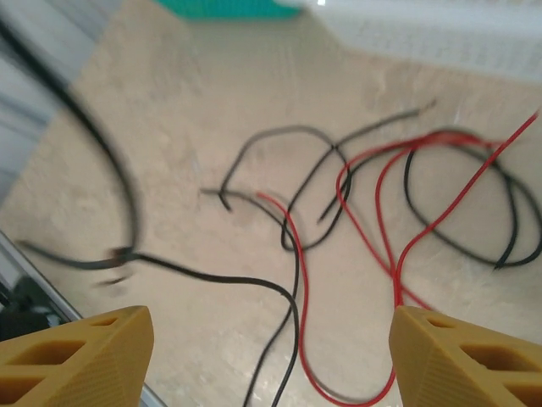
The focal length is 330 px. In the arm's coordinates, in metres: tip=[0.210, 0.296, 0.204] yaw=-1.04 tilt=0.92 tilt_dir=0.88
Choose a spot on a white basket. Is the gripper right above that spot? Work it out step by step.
White basket: at (488, 46)
Spot straight below the gripper: (375, 329)
Offset right in the image ≈ 0.104 m
Offset up in the image ≈ 0.175 m
Image right, in the arm's axes = (cos(yaw), sin(yaw)) = (cos(-1.04), sin(-1.04)) = (0.506, -0.862)
Image up, in the arm's axes = (-sin(yaw), cos(yaw)) = (0.862, 0.506)
Move = offset right * image right + offset up * image up = 0.104 * (0.506, -0.862) + 0.175 * (0.862, 0.506) = (0.203, -0.001) m
New position = tip + move = (0.210, 0.296) + (0.203, -0.001) = (0.413, 0.295) m
Distance to move = sqrt(0.203^2 + (-0.001)^2) = 0.203 m
Lined up (within 0.02 m)? 0.203 >= 0.02, so no
